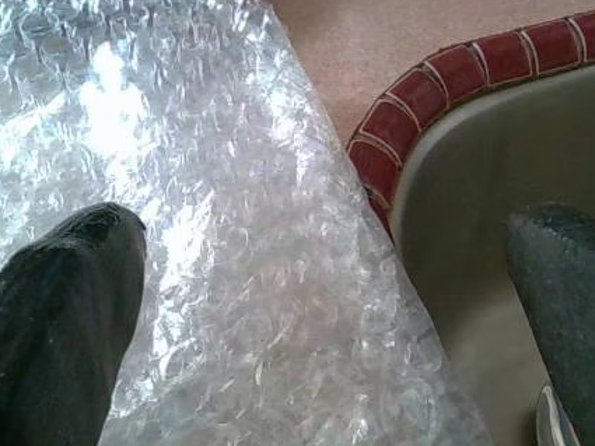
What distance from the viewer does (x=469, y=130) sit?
0.680 feet

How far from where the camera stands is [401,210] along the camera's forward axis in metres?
0.174

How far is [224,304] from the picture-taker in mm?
110

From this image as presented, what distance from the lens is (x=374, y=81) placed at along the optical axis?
0.678ft

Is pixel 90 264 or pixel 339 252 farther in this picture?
pixel 339 252

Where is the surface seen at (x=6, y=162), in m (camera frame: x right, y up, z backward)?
(-0.074, 0.015, -0.142)

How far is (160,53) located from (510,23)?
14.2 centimetres

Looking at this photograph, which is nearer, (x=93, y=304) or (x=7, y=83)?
(x=93, y=304)

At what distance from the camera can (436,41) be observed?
0.219 metres

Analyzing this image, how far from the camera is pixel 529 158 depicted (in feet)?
0.749

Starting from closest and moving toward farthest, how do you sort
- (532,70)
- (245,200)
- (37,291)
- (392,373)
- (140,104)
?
(37,291) < (392,373) < (245,200) < (140,104) < (532,70)

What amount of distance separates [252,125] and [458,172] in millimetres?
100

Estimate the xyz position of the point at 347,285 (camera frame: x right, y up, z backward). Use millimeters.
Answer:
(10, -12, -111)

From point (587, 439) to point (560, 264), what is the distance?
0.024m

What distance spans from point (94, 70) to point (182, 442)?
0.111 meters

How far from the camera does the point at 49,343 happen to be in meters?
0.064

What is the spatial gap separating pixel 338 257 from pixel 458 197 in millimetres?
118

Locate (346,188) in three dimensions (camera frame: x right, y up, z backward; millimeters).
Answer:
(11, 8, -131)

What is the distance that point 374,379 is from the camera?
99 mm

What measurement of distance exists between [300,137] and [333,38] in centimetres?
10.7

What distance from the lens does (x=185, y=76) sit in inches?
6.21

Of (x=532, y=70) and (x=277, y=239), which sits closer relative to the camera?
(x=277, y=239)

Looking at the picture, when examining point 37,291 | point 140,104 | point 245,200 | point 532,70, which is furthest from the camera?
point 532,70
